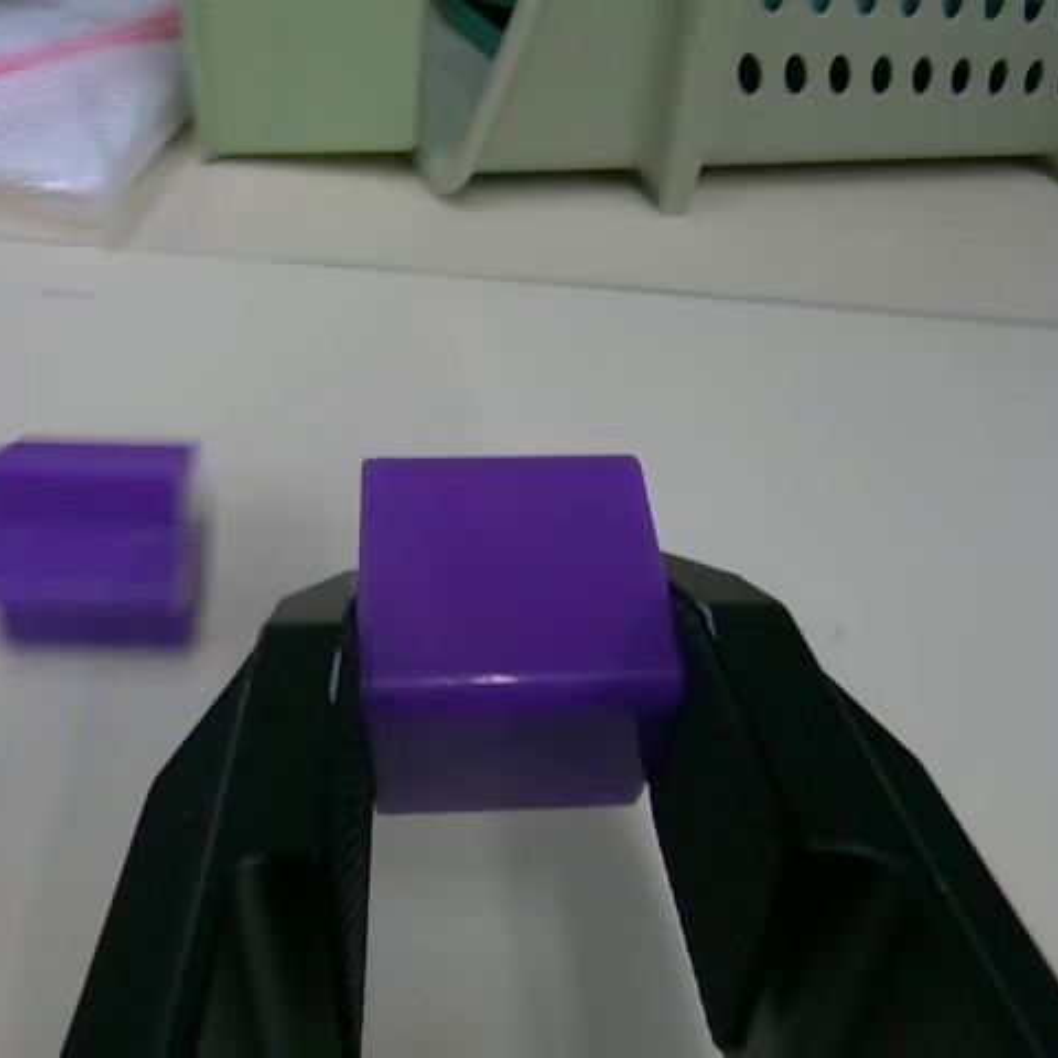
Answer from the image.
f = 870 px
How wide does the hand have to open to take the purple block @ (516, 638)? (Unit: inches)
=> 1.1
closer to camera: the light green block @ (355, 93) or the purple block @ (516, 638)?
=> purple block
